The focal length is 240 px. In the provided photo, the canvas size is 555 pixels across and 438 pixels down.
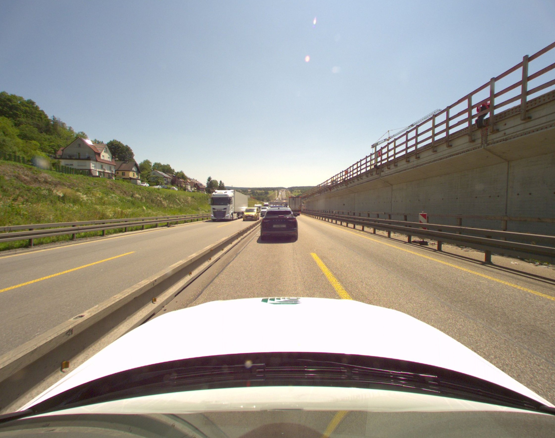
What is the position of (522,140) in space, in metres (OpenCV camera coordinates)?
(8.57, -2.73, 8.22)

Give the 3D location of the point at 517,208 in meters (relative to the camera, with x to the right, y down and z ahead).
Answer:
(9.46, -0.42, 9.43)

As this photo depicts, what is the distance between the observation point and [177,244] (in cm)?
1049

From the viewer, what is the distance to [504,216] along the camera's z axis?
9.94 metres

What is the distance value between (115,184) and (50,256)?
1291 inches

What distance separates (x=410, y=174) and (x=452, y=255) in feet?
32.0

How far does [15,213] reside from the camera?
12.7m

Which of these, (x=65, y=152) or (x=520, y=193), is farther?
(x=65, y=152)

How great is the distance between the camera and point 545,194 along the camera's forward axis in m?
8.39

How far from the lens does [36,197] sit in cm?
1800

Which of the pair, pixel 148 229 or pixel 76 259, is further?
pixel 148 229

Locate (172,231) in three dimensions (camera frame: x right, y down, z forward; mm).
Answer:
(-7223, 824, 16687)

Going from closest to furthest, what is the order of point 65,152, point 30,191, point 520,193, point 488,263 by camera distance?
point 488,263 → point 520,193 → point 30,191 → point 65,152

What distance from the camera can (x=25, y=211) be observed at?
13.1 meters

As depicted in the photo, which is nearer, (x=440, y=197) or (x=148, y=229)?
(x=440, y=197)

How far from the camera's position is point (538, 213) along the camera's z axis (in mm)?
8651

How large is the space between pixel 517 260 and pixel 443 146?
7159 millimetres

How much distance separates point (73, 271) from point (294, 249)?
6314 millimetres

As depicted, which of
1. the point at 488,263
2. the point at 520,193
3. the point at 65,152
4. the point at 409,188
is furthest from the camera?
the point at 65,152

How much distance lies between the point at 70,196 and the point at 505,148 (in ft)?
98.3

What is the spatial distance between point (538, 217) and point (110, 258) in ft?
48.4

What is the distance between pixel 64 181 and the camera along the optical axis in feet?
81.7

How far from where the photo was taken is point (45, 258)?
25.4 ft
